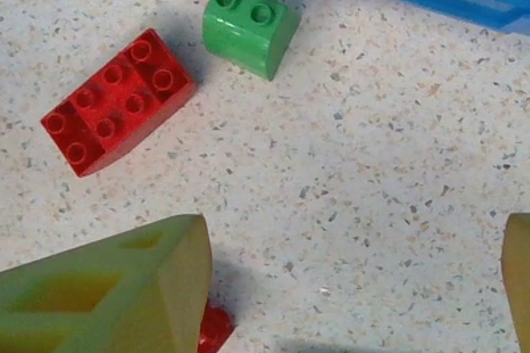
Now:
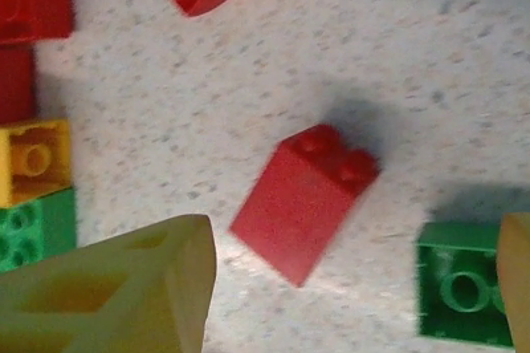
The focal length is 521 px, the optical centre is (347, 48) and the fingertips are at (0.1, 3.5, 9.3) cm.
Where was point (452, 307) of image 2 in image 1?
out of view
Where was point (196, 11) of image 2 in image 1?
[89, 171]
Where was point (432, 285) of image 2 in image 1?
out of view
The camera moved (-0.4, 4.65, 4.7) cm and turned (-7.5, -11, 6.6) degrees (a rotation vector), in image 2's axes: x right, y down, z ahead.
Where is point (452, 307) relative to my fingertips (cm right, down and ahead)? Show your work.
Same point in image 1: out of view, so can't triangulate
Estimated depth ≈ 17.0 cm
Right of the camera = (x - centre x) × depth / focal length = (452 - 347) × 17.0 / 521 = 3.4 cm
Down from the camera = (y - centre y) × depth / focal length = (307 - 48) × 17.0 / 521 = 8.5 cm
From the fingertips = (right, down, depth) - fingertips = (3.4, 8.5, 17.0) - (0.1, 3.5, 9.3) = (3.3, 5.0, 7.7) cm
Would the fingertips close on that exact spot? no
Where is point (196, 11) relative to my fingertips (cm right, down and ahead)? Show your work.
Same point in image 1: (89, 171)
Lens distortion: small
Without the rotation = (89, 171) rotated by (7.5, 11, -6.6) degrees = (219, 115)
Shift in y = 115 - 11 = 104 px
Pixels from centre = 115 - 48 = 67 px
Depth = (focal length × move down - pixels from centre × move ahead) / shift = (521 × 4.65 - 67 × 4.7) / 104 = (2422.65 - 314.9) / 104 = 2107.75 / 104 = 20.3 cm
Right of the camera = (x - centre x) × depth / focal length = (196 - 347) × 20.3 / 521 = -5.9 cm
Down from the camera = (y - centre y) × depth / focal length = (11 - 48) × 20.3 / 521 = -1.4 cm
From the fingertips = (right, down, depth) - fingertips = (-5.9, -1.4, 20.3) - (0.1, 3.5, 9.3) = (-6.0, -4.9, 11.0) cm
Would the fingertips close on that exact spot? no
